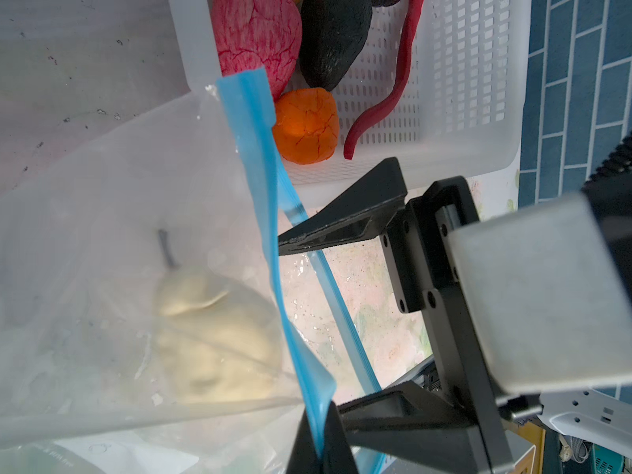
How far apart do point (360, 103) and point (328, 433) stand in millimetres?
321

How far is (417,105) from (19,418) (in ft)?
1.600

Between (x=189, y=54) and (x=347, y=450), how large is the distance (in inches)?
7.02

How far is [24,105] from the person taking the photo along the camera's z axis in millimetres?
178

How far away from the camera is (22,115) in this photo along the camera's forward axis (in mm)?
178

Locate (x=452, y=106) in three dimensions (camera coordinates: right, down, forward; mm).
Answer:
(172, -151, 346)

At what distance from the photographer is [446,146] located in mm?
362

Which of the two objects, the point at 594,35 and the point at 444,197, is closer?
the point at 444,197

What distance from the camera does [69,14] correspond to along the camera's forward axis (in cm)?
18.8

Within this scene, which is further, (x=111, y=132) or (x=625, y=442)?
(x=625, y=442)

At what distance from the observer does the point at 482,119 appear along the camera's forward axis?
0.328m

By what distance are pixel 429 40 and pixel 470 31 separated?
0.047 meters

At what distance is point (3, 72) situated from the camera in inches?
6.81

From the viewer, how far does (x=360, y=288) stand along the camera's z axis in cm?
34.6

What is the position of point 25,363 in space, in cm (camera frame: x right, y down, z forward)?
(-20.4, 8.3, 18.1)

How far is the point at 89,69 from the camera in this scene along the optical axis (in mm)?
194

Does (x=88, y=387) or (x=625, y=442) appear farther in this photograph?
(x=625, y=442)
